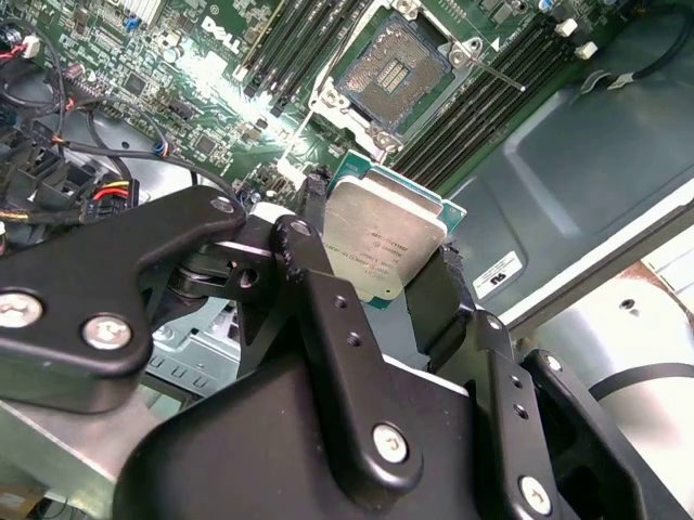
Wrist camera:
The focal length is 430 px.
Prompt: When you look at this picture and think about how far things are from the camera, which would you say is nearer, the cpu at (x=382, y=232) or the green board at (x=196, y=88)?
Response: The cpu, it seems.

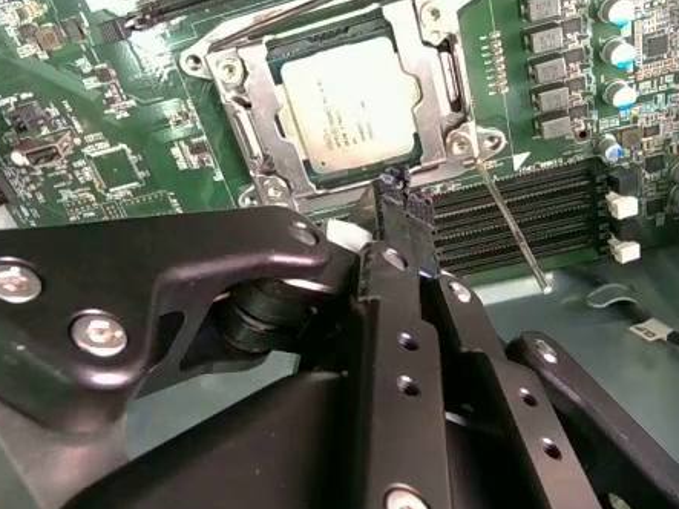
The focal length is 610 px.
Prompt: When you look at this picture and think about how far things are from the camera, which would you say is nearer, the cpu cover at (x=443, y=69) or the thin locking lever at (x=523, y=247)?
Response: The cpu cover, it seems.

